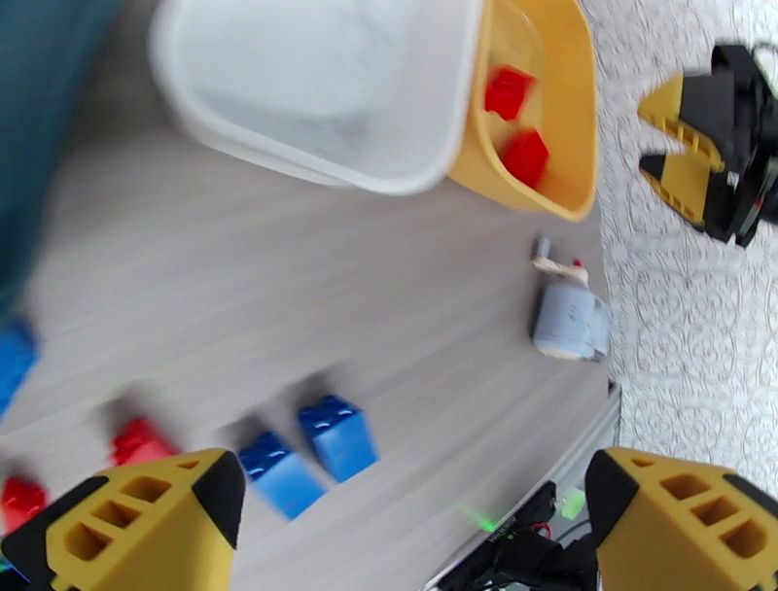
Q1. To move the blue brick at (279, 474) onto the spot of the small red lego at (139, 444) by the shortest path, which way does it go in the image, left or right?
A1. left

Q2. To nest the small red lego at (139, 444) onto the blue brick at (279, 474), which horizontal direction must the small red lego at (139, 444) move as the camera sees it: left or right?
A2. right

